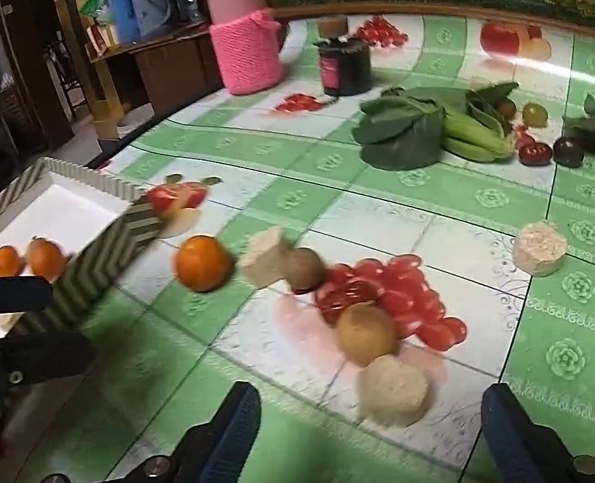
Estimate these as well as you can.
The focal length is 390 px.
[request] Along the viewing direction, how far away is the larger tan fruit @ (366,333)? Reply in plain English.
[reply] Somewhere near 0.157 m.
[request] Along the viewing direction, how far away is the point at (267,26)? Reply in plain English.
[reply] Roughly 0.428 m from the viewpoint.
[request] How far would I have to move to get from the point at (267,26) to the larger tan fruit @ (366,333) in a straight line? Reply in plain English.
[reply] approx 0.413 m
